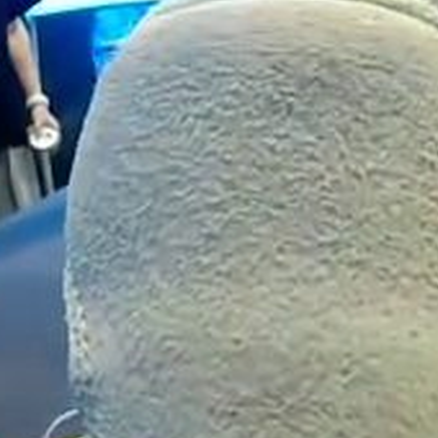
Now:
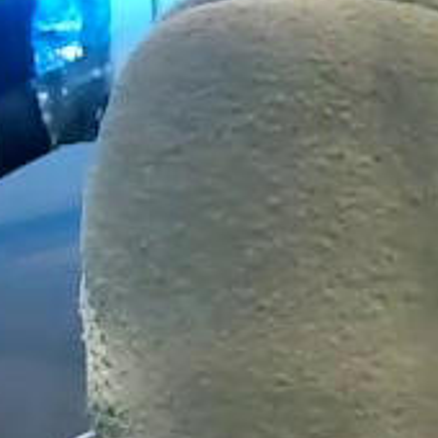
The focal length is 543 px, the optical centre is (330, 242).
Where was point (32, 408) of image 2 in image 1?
[55, 407]
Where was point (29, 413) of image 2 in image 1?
[52, 411]
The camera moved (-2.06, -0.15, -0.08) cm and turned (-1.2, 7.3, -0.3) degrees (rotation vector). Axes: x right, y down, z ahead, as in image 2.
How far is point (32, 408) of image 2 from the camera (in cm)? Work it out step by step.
Same point in image 1: (55, 407)
Lens distortion: too large to triangulate
Estimated depth ≈ 17.9 cm
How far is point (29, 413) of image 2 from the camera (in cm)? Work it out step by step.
Same point in image 1: (52, 411)
Lens distortion: too large to triangulate
Estimated depth ≈ 17.5 cm
